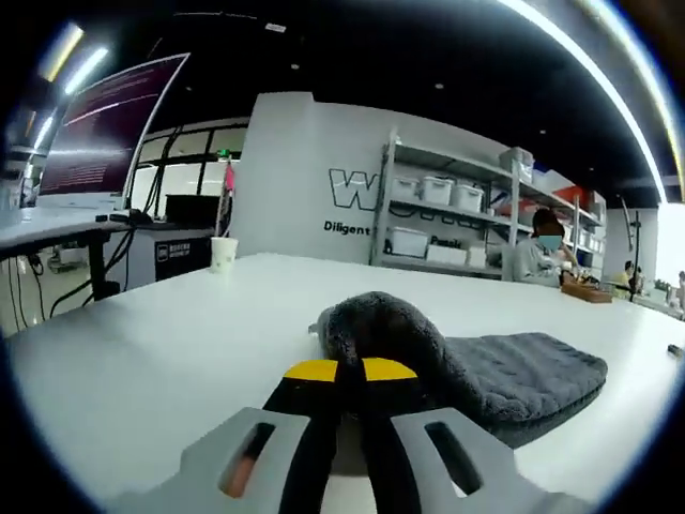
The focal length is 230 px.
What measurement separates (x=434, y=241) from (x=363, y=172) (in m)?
1.169

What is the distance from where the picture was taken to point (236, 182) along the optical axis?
2360 millimetres

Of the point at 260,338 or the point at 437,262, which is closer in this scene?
the point at 260,338

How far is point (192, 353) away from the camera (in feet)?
0.557

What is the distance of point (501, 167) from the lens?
7.661ft

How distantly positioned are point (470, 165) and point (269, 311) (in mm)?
2481

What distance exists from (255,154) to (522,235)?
346.2 centimetres

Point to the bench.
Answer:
[139,353]

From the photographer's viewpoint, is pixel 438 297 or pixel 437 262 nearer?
pixel 438 297

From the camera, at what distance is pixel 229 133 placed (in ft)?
9.137

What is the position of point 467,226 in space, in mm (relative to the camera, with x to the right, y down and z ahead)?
(1531, -389, 2590)

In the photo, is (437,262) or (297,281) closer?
(297,281)

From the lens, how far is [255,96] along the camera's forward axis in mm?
2362

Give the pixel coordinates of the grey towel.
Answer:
[482,369]

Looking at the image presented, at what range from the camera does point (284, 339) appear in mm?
243

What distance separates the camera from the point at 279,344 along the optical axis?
0.758ft

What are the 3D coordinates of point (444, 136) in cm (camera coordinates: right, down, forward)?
(127.7, -157.4, 247.1)

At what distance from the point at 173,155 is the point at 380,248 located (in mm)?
3794

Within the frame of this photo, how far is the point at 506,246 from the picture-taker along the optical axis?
1.339 meters
